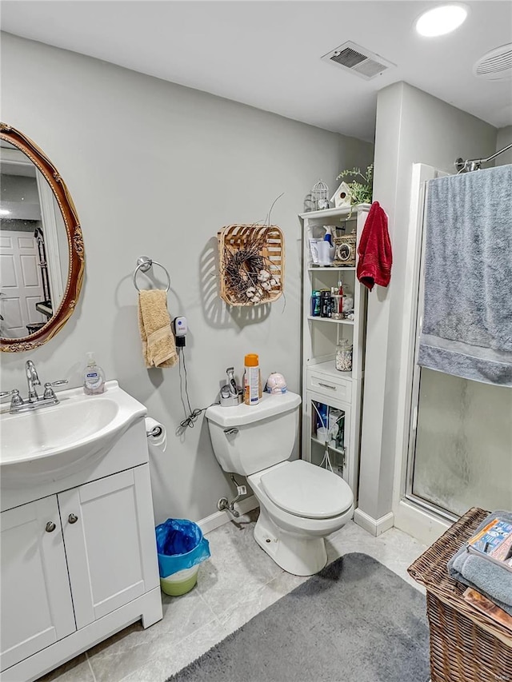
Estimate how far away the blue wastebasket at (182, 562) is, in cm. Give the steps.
Edge pixels: (180, 518), (180, 596)
Actual size: about 35.0 cm
Size in the image = 596 - 518 = 78 px
Focal length: about 380 px
Distance = focal length * actual size / size in the image = 380 * 35.0 / 78 = 170.5 cm
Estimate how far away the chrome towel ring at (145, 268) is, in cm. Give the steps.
Edge pixels: (133, 277), (170, 278)
Actual size: about 17.0 cm
Size in the image = sqrt((170 - 133)^2 + (278 - 277)^2) = 37 px
Distance = focal length * actual size / size in the image = 380 * 17.0 / 37 = 174.6 cm
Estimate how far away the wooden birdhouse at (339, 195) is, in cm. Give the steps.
Edge pixels: (342, 181), (342, 207)
Actual size: about 14.4 cm
Size in the image = 207 - 181 = 26 px
Distance = focal length * actual size / size in the image = 380 * 14.4 / 26 = 210.5 cm
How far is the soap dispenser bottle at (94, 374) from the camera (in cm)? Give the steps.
Edge pixels: (91, 352), (91, 395)
Actual size: about 17.9 cm
Size in the image = 395 - 352 = 43 px
Distance = focal length * actual size / size in the image = 380 * 17.9 / 43 = 158.2 cm
